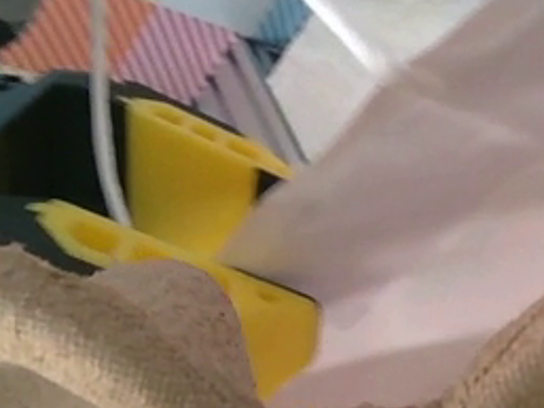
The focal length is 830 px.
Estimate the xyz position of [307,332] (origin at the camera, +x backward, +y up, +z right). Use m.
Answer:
(-0.191, -0.030, 0.008)

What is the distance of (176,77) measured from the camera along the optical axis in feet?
2.314

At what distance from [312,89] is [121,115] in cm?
37.1

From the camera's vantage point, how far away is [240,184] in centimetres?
25.0

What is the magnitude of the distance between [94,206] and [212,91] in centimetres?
46.9

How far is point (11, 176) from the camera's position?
0.212 m

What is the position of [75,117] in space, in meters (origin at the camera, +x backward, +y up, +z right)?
(-0.248, 0.024, -0.055)

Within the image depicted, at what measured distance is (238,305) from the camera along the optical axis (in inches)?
6.90

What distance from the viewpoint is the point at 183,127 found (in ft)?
0.817

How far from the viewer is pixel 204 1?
0.659 m

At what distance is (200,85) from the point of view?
719mm

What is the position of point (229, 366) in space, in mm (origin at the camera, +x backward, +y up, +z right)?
(-77, -15, -4)

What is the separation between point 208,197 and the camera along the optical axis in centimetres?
25.2

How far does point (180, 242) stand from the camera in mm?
257
